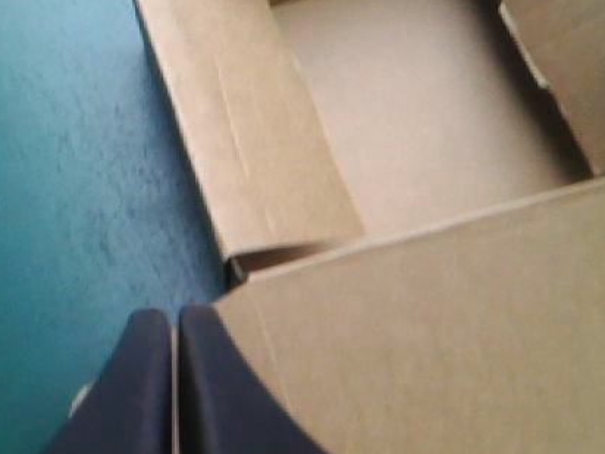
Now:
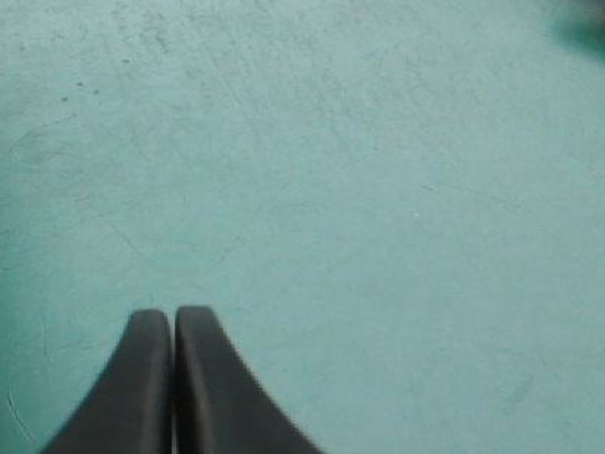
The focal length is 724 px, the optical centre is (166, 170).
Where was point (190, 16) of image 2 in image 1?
[129, 211]
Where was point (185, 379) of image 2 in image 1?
on the gripper
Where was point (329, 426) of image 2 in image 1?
out of view
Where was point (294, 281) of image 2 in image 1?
out of view
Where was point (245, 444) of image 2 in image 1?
on the gripper
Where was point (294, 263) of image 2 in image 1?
out of view
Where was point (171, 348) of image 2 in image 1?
on the gripper
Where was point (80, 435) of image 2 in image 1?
on the gripper
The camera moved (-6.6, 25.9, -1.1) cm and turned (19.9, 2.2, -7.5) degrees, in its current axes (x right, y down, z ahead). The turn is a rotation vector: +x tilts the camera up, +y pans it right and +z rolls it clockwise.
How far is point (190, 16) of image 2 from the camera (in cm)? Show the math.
Same point in image 1: (129, 211)
Lens distortion: small
With the camera's turn undone = (129, 211) rotated by (-19.9, -2.2, 7.5) degrees = (73, 471)
Parallax in y = 471 - 16 = 455 px
Pixels from centre = 471 - 170 = 301 px
Depth = (focal length * move down - pixels from centre * move ahead) / parallax = (724 * 25.9 - 301 * (-1.1)) / 455 = (18751.6 - (-331.1)) / 455 = 19082.7 / 455 = 41.9 cm
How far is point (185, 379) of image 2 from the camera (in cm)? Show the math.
Same point in image 1: it moves with the camera, so can't triangulate
Depth by eye ≈ 9.4 cm
